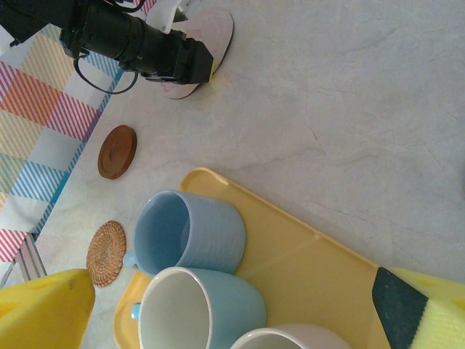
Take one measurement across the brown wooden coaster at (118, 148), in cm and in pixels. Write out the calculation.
Actual span: about 10.5 cm
Opposite edges: (108, 178), (126, 126)
Apparent span = sqrt((126 - 108)^2 + (178 - 126)^2) = 55 px
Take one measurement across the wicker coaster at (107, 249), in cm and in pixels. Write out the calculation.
Actual span: about 10.7 cm
Opposite edges: (98, 286), (113, 221)
Apparent span = sqrt((113 - 98)^2 + (286 - 221)^2) = 67 px
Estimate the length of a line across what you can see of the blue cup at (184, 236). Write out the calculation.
Actual span: about 12.2 cm
Opposite edges: (136, 227), (243, 249)
Apparent span = sqrt((243 - 136)^2 + (249 - 227)^2) = 109 px
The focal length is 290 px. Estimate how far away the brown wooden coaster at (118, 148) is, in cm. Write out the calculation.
Distance = focal length * actual span / apparent span = 290 * 10.5 / 55 = 55.4 cm
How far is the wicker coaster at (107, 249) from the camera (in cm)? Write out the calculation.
Distance = focal length * actual span / apparent span = 290 * 10.7 / 67 = 46.3 cm
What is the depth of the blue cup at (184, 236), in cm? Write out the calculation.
Distance = focal length * actual span / apparent span = 290 * 12.2 / 109 = 32.5 cm
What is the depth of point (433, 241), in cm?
22.8
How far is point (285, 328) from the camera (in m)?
0.19
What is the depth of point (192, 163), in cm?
42.2
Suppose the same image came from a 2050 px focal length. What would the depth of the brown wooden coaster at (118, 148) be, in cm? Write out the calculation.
Distance = focal length * actual span / apparent span = 2050 * 10.5 / 55 = 391.4 cm
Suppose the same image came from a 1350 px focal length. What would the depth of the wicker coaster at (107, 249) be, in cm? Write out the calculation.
Distance = focal length * actual span / apparent span = 1350 * 10.7 / 67 = 215.6 cm
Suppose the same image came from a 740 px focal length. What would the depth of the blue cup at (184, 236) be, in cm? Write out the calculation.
Distance = focal length * actual span / apparent span = 740 * 12.2 / 109 = 82.8 cm
